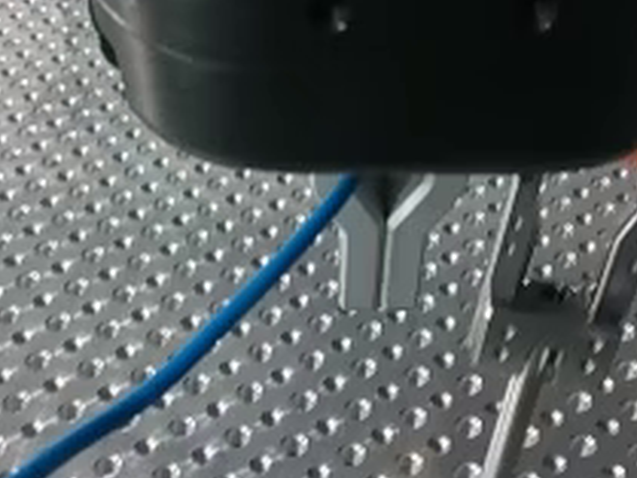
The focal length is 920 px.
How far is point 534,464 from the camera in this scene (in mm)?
322

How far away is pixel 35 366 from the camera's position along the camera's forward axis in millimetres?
346

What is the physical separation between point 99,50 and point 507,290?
37.4 cm

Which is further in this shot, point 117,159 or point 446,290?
point 117,159

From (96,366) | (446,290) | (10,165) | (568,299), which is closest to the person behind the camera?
(568,299)

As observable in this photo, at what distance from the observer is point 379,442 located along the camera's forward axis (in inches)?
12.84

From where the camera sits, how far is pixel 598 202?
0.438 metres

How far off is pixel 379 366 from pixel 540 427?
6.3 centimetres

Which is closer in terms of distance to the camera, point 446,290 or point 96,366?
point 96,366

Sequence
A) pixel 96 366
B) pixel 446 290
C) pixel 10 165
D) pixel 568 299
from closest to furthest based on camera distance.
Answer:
1. pixel 568 299
2. pixel 96 366
3. pixel 446 290
4. pixel 10 165

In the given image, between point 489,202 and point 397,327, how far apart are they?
3.80 inches

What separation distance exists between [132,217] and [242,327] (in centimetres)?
8.5

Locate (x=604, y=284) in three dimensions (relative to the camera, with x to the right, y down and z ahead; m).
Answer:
(0.061, 0.010, 0.197)

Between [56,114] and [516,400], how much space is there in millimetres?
319

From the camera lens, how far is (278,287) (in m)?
0.386

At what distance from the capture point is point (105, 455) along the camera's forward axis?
314 millimetres

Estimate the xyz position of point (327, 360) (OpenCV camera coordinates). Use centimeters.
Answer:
(0.3, 4.6, 35.2)

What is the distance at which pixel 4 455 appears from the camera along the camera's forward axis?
1.024ft

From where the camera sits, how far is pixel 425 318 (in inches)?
14.65

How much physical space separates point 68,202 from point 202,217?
0.199 ft

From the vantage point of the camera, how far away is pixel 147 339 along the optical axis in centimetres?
35.7

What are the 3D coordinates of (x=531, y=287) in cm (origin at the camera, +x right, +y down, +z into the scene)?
(4.7, 1.1, 20.6)
